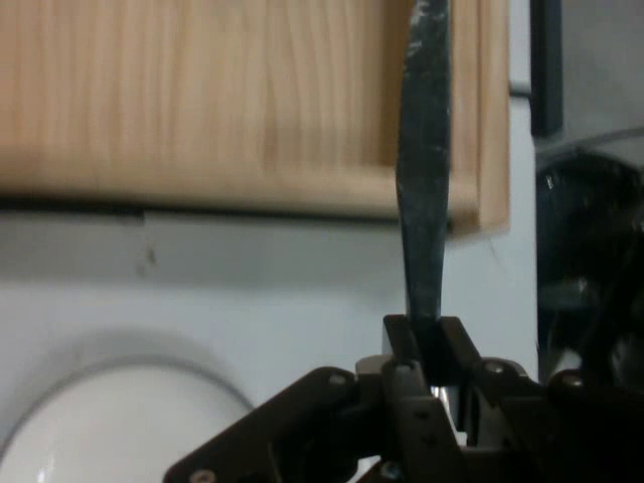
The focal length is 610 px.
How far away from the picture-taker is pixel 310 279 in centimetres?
41.2

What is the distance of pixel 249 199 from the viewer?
35.2cm

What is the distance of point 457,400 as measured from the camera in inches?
6.04

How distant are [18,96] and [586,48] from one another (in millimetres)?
1079

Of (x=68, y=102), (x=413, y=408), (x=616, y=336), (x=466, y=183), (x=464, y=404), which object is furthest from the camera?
(x=616, y=336)

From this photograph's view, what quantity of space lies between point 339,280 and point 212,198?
0.367 feet

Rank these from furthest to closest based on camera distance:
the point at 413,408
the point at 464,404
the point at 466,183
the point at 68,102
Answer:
the point at 68,102 → the point at 466,183 → the point at 464,404 → the point at 413,408

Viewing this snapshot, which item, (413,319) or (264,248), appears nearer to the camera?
(413,319)

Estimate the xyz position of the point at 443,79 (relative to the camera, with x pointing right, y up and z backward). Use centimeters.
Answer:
(3.1, 4.1, -15.6)

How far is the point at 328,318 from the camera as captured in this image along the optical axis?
41.0 centimetres

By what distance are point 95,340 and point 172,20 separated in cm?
21.9

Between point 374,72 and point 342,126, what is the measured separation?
0.149 feet

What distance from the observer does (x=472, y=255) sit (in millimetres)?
426

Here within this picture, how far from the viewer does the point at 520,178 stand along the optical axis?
0.435 meters

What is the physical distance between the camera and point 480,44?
345 millimetres

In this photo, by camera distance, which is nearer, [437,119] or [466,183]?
[437,119]

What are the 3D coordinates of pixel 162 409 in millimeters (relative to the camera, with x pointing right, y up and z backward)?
(-101, -107, -388)

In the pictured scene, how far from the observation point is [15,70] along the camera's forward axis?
0.398m

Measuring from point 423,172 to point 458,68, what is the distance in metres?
0.203

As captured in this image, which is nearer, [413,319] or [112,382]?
[413,319]

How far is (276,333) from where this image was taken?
40.5 cm

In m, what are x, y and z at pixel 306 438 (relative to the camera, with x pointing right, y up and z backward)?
(-0.003, -0.040, -0.124)

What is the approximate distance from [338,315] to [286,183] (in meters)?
0.110
